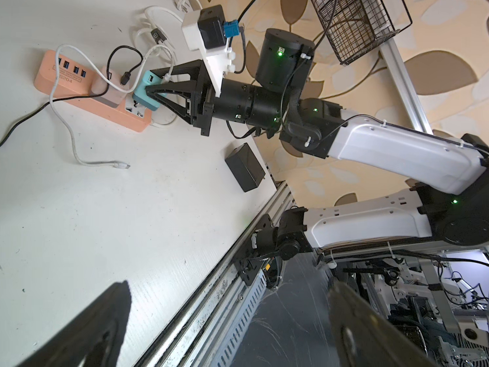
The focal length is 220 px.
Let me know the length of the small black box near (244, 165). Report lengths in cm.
approximately 10.6 centimeters
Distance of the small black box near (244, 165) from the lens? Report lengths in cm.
approximately 54.9 centimeters
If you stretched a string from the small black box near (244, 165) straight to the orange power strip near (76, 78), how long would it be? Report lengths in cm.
approximately 36.7 centimeters
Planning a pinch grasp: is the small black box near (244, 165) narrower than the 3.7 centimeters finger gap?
no
